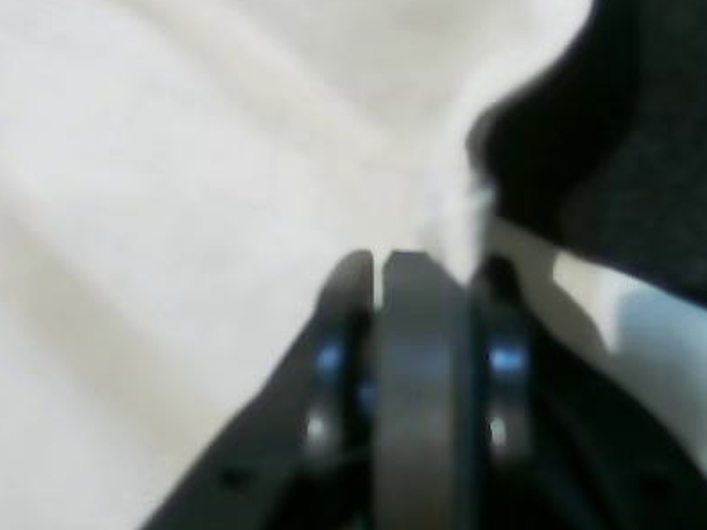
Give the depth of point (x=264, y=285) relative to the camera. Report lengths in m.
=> 0.148 m
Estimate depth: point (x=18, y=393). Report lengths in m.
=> 0.167 m
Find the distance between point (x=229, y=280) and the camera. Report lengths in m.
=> 0.150 m
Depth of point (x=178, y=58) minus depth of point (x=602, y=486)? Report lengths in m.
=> 0.073 m
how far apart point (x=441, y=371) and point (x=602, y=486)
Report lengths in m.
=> 0.019 m
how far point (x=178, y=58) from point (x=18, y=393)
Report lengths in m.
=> 0.061 m
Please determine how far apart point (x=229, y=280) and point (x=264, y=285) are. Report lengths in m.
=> 0.006 m
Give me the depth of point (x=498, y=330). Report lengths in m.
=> 0.097 m
